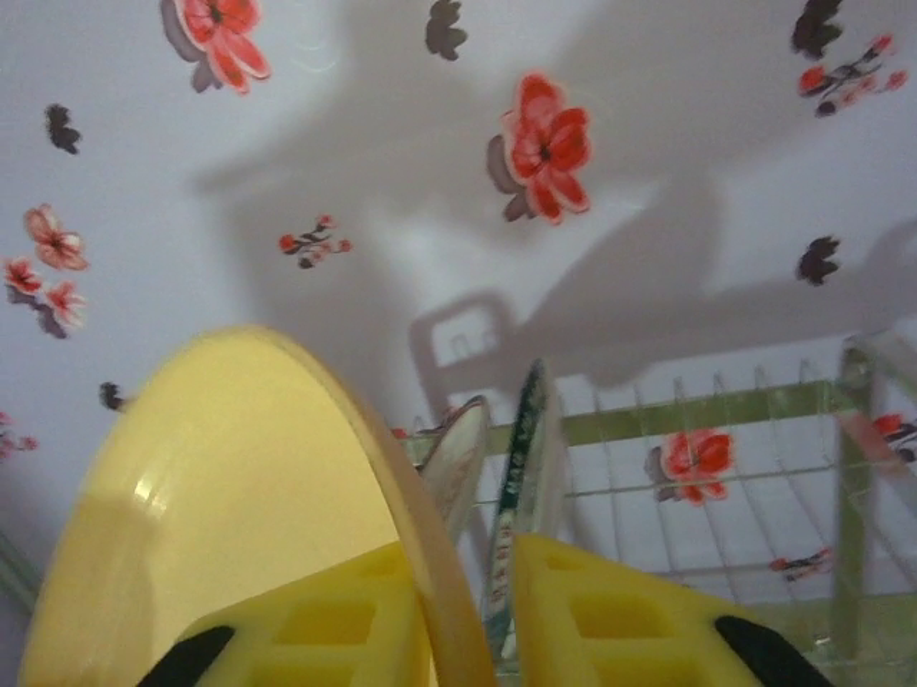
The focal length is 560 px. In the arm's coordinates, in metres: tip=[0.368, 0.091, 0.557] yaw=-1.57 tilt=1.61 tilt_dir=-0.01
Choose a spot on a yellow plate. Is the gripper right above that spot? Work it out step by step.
Yellow plate: pixel (245, 488)
Going straight down, the gripper lands at: (472, 562)
Error right in the picture ≈ -0.069 m
Error up in the picture ≈ 0.059 m
Picture right, in the arm's axes = (cos(yaw), sin(yaw)) = (cos(-1.57), sin(-1.57)) = (0.001, -1.000)
Picture up, in the arm's axes = (-sin(yaw), cos(yaw)) = (1.000, 0.001)
Move = error right * picture right + error up * picture up = -0.069 * (0.001, -1.000) + 0.059 * (1.000, 0.001) = (0.059, 0.069) m
Target = tip + move = (0.368, 0.091) + (0.059, 0.069) = (0.427, 0.160) m
Distance to move = sqrt(0.059^2 + 0.069^2) = 0.091 m
Lined up (within 0.02 m)? 0.091 >= 0.02, so no
